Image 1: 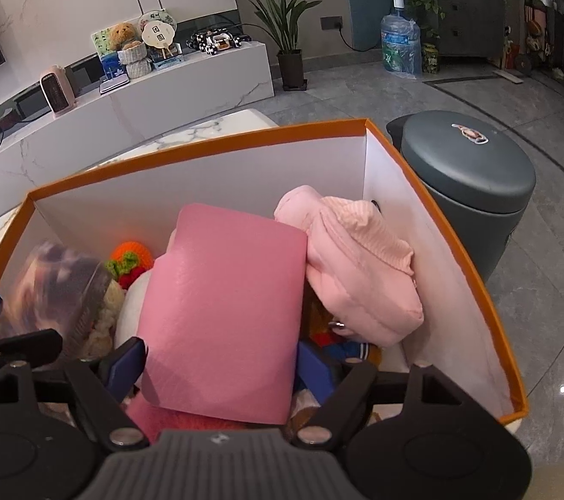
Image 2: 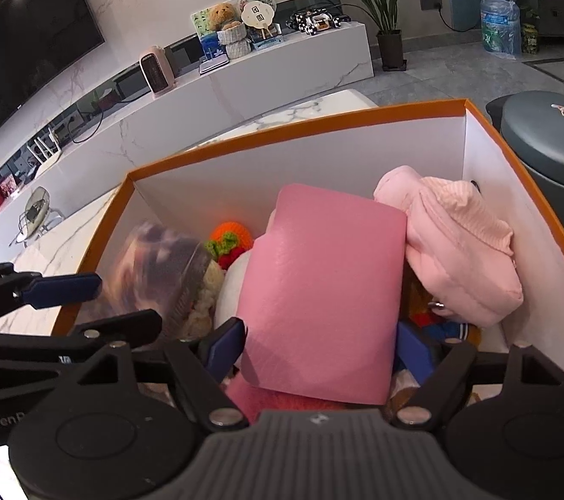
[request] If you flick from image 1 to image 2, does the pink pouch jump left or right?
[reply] right
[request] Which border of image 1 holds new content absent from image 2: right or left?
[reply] right
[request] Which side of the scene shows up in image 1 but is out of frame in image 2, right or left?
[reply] right
